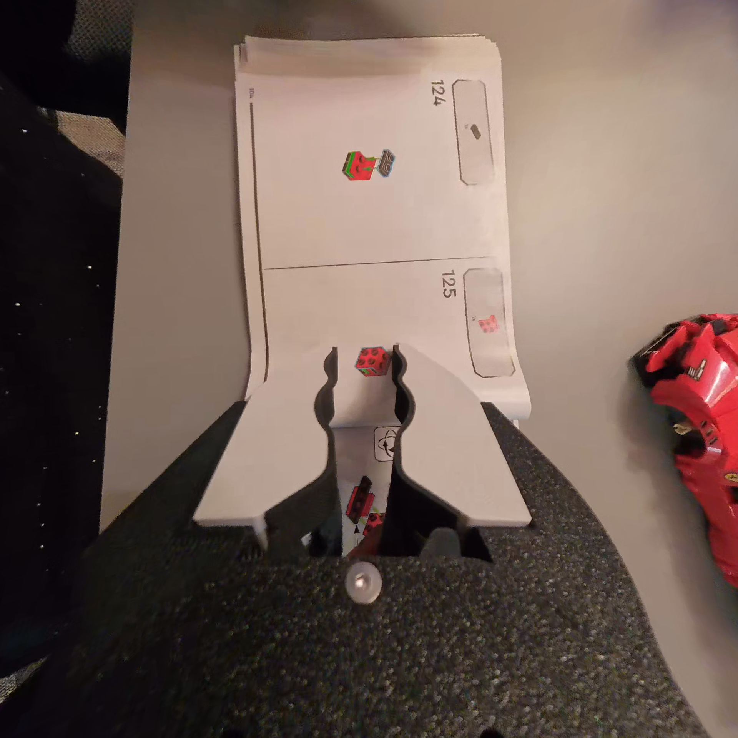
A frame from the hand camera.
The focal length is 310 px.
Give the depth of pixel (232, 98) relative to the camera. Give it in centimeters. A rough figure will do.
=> Around 16 cm.
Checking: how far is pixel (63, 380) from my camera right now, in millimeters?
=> 146 mm.
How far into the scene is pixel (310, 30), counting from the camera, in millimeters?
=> Somewhere near 158 mm.
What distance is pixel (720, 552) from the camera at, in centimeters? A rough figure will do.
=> Close to 14 cm.
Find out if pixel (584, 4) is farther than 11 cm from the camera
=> Yes.
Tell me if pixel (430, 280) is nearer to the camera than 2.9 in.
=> No.
